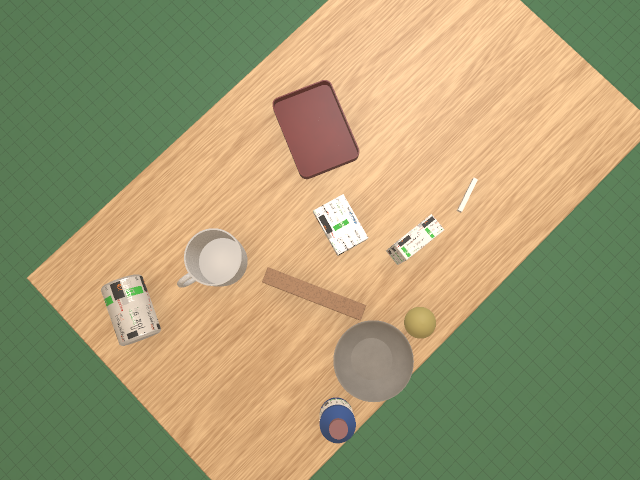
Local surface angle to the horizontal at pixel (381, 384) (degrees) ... 35 degrees
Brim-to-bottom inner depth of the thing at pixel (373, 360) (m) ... 0.035m
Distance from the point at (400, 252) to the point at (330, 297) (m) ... 0.139m
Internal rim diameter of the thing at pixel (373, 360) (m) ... 0.138m
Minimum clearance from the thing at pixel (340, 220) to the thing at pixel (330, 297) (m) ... 0.069m
